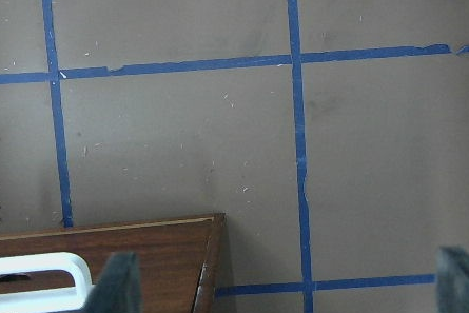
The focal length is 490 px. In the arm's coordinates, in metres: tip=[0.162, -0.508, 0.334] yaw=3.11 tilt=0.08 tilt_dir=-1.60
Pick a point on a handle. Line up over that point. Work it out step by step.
Handle: pixel (69, 298)
Where the gripper would land: (263, 132)
Error right in the image ~ -0.153 m
Error up in the image ~ -0.106 m
Image right, in the arm's axes = (cos(yaw), sin(yaw)) = (cos(3.11), sin(3.11)) = (-1.000, 0.032)
Image up, in the arm's axes = (-sin(yaw), cos(yaw)) = (-0.032, -1.000)
Move = error right * image right + error up * image up = -0.153 * (-1.000, 0.032) + (-0.106) * (-0.032, -1.000) = (0.156, 0.101) m
New position = tip + move = (0.162, -0.508) + (0.156, 0.101) = (0.318, -0.407) m
Length of the move = sqrt(0.156**2 + 0.101**2) = 0.186 m
Already lined up (within 0.02 m)? 0.186 >= 0.02, so no
